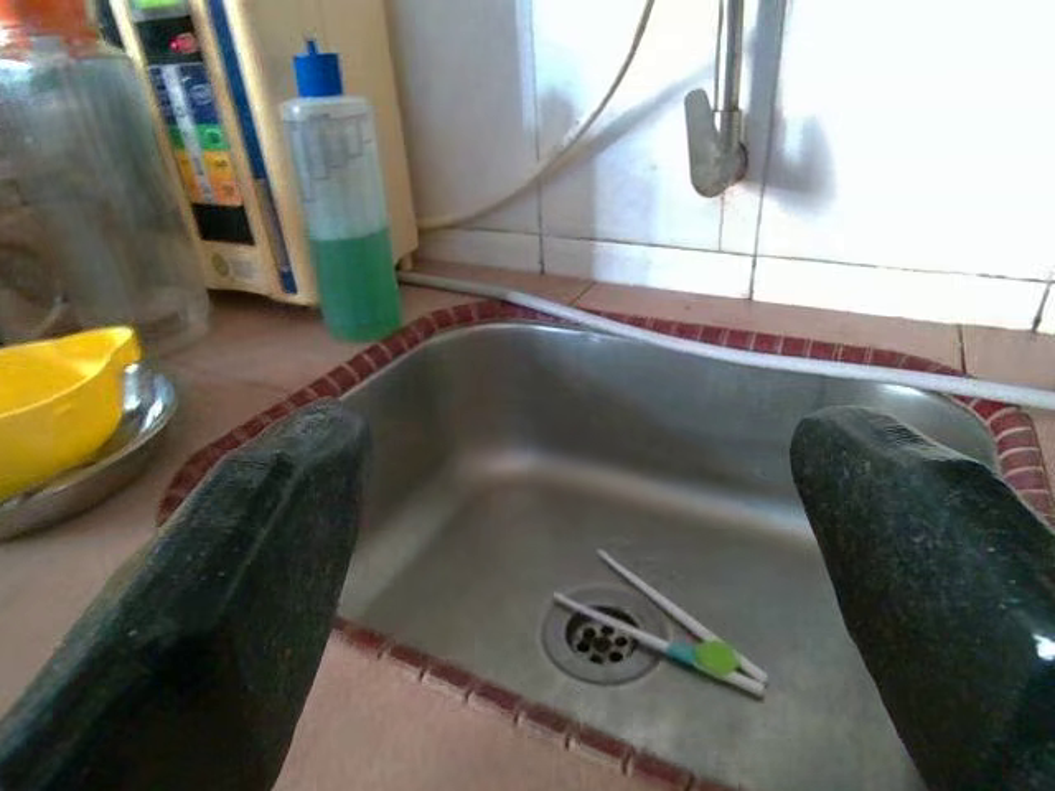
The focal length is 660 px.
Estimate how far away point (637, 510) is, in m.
0.549
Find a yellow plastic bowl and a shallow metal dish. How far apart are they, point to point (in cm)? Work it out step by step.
Yellow plastic bowl: at (71, 399), depth ≈ 33.3 cm
Shallow metal dish: at (71, 493), depth ≈ 31.9 cm
Gap in the image plane ≈ 4.7 cm
Depth gap = 33.3 - 31.9 = 1.4 cm
Total distance = √(gap in the image plane² + depth gap²) = √(4.7² + 1.4²) = 4.9 cm
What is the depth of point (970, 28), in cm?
40.7
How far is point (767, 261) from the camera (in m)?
0.521
